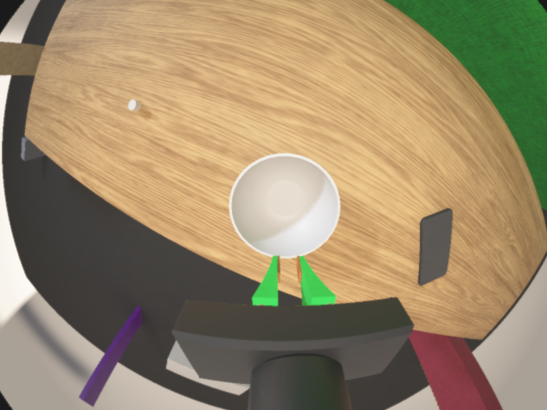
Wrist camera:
So how far is pixel (196,88) from the cap near (134,105)?
Answer:
approx. 4.1 inches
Say which is more distant from the camera: pixel (134,201) or the cap near (134,105).
Answer:
pixel (134,201)
Between the phone near (434,246) and pixel (379,132), which is further from where the shot was taken?
Answer:
the phone near (434,246)
Which is more close to camera, pixel (106,288) or pixel (311,172)?
Answer:
pixel (311,172)
